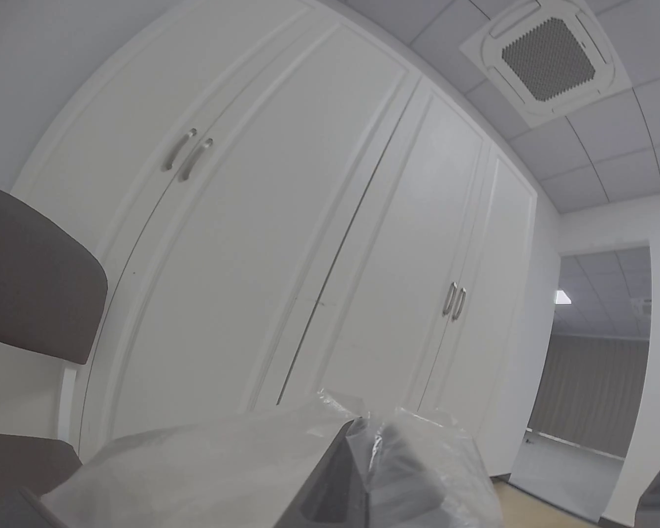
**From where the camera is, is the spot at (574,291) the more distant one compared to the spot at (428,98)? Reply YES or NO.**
YES.

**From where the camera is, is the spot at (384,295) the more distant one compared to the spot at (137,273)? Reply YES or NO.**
YES.

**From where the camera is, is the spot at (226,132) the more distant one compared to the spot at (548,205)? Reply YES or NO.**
NO.

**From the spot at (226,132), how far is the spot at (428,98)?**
I'd say 68.8 centimetres.

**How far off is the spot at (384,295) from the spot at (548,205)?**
274.4 centimetres or so.

